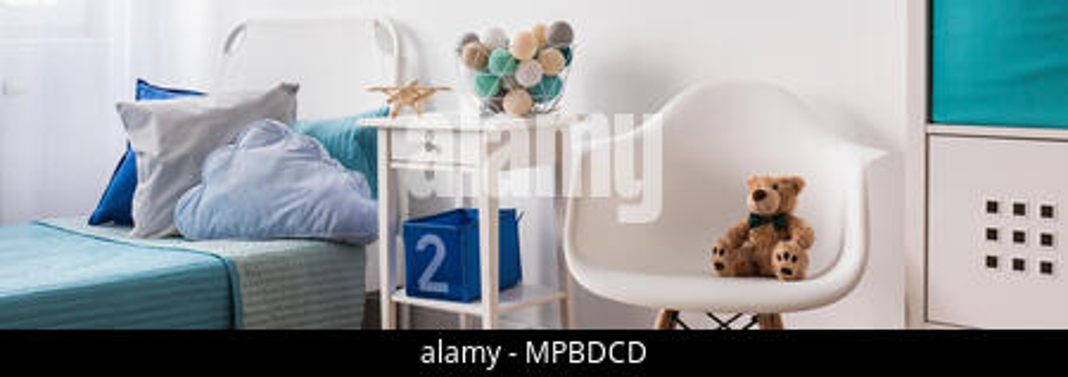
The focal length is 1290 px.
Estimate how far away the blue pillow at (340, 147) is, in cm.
303.9
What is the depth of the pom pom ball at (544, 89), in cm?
267.2
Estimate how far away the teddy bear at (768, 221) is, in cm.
226.2
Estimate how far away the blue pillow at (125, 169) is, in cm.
305.1
